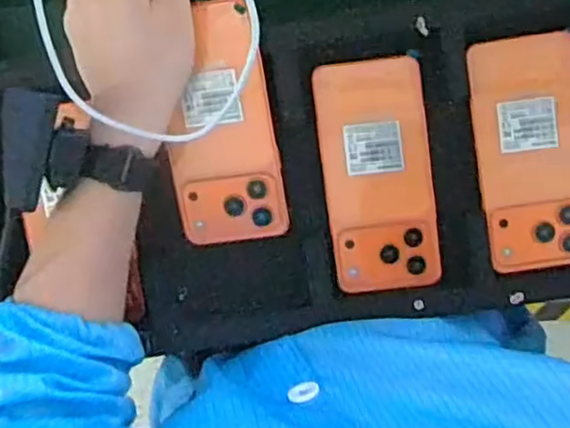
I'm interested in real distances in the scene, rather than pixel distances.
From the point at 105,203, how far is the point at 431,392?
229 millimetres

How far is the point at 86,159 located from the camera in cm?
41.2

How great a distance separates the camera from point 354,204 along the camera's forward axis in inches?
18.44

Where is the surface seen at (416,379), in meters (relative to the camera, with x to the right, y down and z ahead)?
(0.080, 0.102, 0.395)

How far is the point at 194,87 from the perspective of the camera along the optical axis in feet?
1.48

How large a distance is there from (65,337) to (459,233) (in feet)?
0.86

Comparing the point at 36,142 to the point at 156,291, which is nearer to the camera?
the point at 36,142

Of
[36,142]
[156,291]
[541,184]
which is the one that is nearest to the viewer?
[36,142]

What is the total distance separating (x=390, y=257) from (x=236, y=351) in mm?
131

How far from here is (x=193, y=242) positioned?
0.49 m

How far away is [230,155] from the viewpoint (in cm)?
46.7

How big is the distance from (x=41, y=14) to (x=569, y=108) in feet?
1.10

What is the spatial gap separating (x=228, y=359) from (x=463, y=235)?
0.619 ft

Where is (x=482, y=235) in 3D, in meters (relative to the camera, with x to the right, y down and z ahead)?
(0.139, 0.015, 0.451)

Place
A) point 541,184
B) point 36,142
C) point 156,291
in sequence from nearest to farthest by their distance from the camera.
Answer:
point 36,142, point 541,184, point 156,291

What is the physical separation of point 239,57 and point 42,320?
0.20 meters

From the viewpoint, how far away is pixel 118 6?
1.325 feet

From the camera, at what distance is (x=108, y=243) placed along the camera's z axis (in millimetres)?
426

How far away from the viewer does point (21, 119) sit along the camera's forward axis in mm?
405

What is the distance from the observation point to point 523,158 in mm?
444

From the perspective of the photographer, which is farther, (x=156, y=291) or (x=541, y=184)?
(x=156, y=291)

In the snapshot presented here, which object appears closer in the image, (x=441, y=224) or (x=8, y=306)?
(x=8, y=306)

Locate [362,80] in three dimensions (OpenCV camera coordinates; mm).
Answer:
(54, -93, 459)
